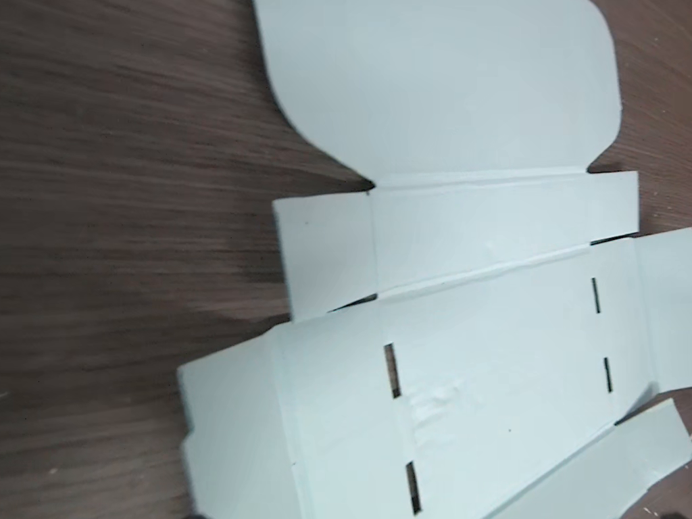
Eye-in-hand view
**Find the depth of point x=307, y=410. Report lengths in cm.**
16.2cm.

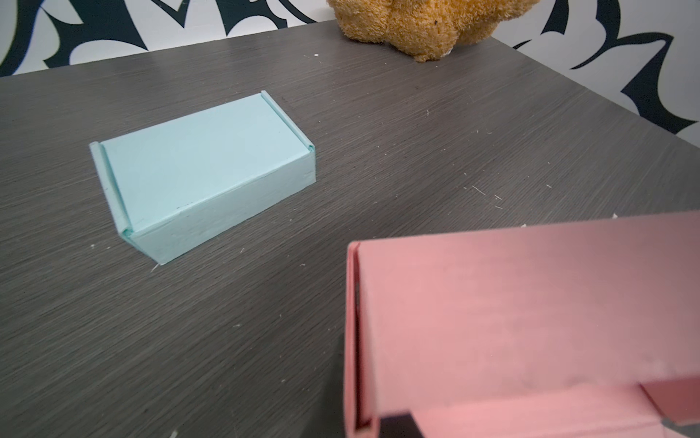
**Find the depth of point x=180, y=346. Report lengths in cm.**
16.8cm.

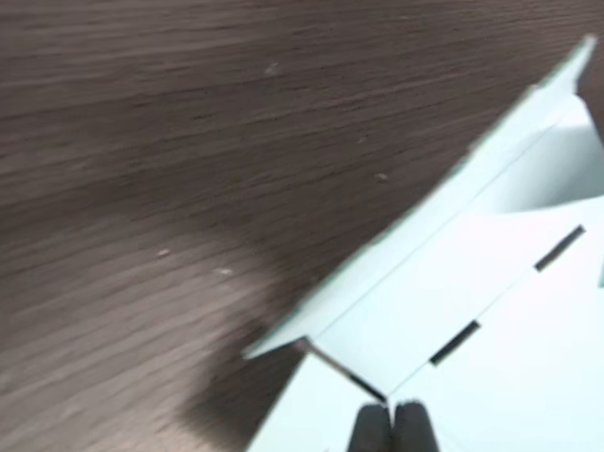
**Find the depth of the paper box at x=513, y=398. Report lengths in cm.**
19.4cm.

